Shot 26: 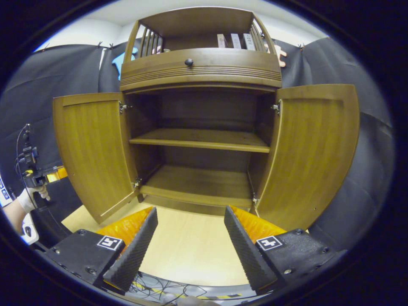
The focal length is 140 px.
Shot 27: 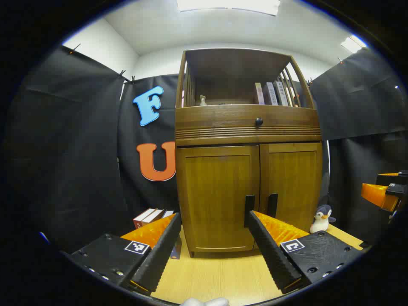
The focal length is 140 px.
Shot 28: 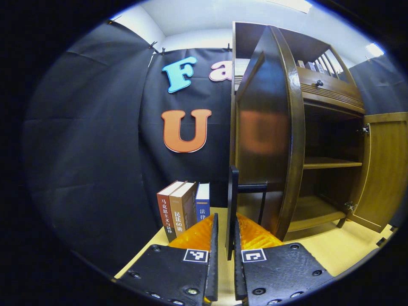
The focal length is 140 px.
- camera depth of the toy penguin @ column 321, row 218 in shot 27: 15 inches.
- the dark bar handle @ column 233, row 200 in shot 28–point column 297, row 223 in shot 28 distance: 19 inches.
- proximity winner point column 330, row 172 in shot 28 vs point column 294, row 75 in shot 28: Point column 294, row 75 in shot 28.
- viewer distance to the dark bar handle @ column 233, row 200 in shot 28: 4 inches.
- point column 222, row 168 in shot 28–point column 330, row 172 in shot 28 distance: 25 inches.
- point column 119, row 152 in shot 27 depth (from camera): 34 inches.
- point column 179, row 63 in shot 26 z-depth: 13 inches.
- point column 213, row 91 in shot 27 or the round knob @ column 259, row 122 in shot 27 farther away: Point column 213, row 91 in shot 27.
